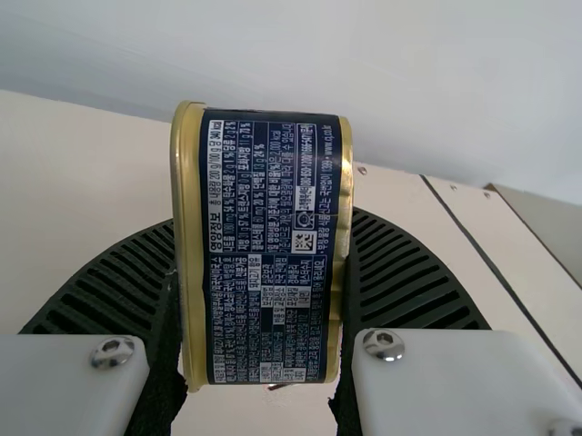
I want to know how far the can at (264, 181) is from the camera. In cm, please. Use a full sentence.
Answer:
The can at (264, 181) is at a depth of 9.3 centimeters.
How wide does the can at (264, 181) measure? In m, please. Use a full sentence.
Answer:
The real-world width of the can at (264, 181) is close to 0.048 meters.
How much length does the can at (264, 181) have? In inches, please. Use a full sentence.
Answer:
In real life, the can at (264, 181) is about 3.2 inches long.
